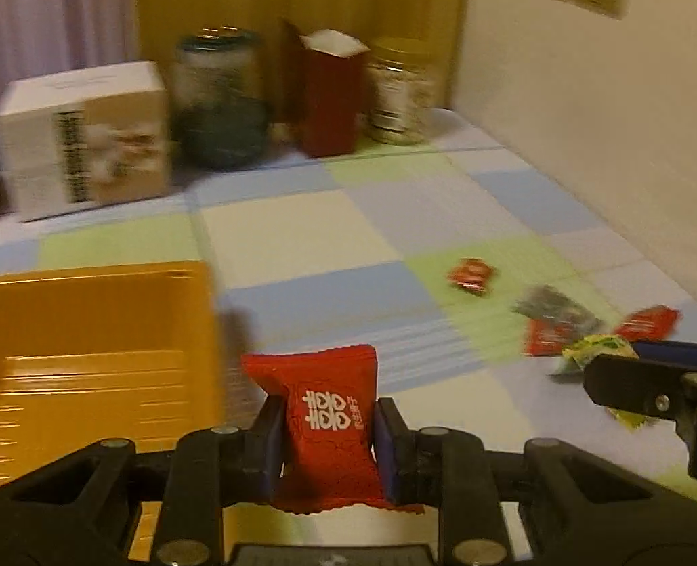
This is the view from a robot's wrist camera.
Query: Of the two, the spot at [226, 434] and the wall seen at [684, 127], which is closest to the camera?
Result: The spot at [226, 434].
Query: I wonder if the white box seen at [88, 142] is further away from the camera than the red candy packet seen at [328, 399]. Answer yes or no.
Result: Yes.
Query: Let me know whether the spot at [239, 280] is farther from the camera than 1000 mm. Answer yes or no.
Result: No.
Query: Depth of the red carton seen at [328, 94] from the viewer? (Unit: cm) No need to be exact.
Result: 59 cm.
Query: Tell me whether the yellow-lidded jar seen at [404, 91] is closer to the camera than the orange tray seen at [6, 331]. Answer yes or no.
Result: No.
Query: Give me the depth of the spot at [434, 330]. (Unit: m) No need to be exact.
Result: 0.41 m.
